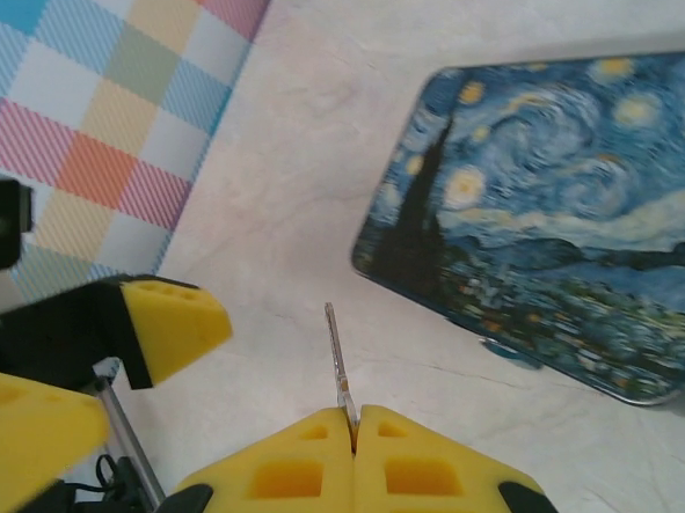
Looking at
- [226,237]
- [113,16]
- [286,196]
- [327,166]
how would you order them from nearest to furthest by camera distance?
[327,166] < [286,196] < [226,237] < [113,16]

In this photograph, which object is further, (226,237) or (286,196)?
(226,237)

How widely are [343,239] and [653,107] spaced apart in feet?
0.85

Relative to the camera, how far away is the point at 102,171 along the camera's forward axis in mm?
689

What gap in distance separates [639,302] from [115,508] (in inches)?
20.73

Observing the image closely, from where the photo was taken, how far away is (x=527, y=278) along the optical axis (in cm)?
18.5

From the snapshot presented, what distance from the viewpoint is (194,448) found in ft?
1.54

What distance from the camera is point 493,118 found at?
0.22 meters

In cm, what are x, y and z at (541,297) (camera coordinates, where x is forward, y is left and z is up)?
(17.8, -7.9, -1.6)

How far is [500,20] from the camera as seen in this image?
347 millimetres

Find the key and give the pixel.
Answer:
(341, 353)

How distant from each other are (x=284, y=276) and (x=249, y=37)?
0.53 metres

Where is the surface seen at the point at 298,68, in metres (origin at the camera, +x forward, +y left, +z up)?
(0.573, 0.055, 0.235)

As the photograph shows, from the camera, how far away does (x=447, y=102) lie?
0.25m

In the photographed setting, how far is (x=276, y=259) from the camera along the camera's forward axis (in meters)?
0.47

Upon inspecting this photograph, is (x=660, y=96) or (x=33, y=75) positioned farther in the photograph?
(x=33, y=75)

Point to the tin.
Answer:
(560, 214)

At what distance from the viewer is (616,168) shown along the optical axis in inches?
6.79

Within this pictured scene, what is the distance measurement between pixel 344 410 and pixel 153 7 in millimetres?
779
